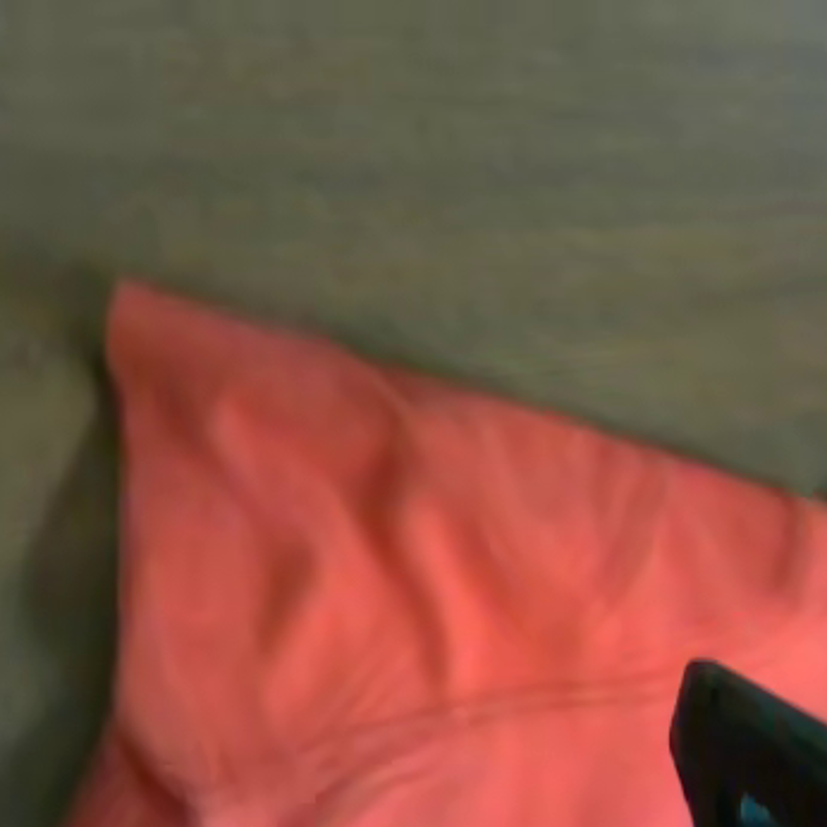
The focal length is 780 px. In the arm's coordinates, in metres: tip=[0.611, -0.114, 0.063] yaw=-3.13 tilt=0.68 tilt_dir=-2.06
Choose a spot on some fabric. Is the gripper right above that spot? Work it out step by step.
Fabric: at (440, 574)
Spot straight below the gripper: (192, 636)
Offset right in the image: about 0.058 m
Offset up in the image: about 0.011 m
Image right, in the arm's axes = (cos(yaw), sin(yaw)) = (cos(-3.13), sin(-3.13)) = (-1.000, -0.012)
Image up, in the arm's axes = (-sin(yaw), cos(yaw)) = (0.012, -1.000)
Move = offset right * image right + offset up * image up = 0.058 * (-1.000, -0.012) + 0.011 * (0.012, -1.000) = (-0.058, -0.012) m
New position = tip + move = (0.611, -0.114) + (-0.058, -0.012) = (0.553, -0.126) m
Length of the move = sqrt((-0.058)^2 + (-0.012)^2) = 0.059 m
Lined up (within 0.02 m)? 0.059 >= 0.02, so no
